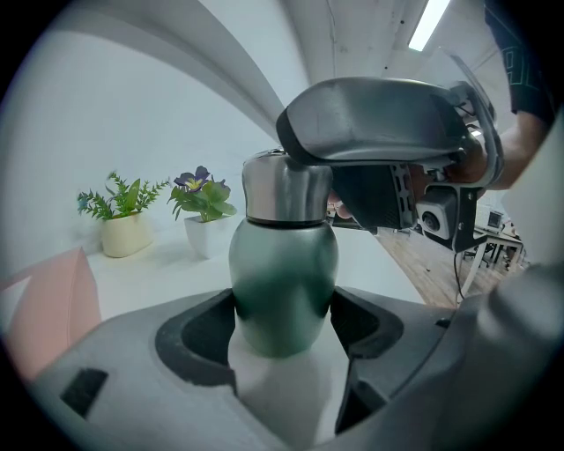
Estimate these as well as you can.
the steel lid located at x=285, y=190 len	0.042 metres
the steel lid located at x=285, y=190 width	0.030 metres
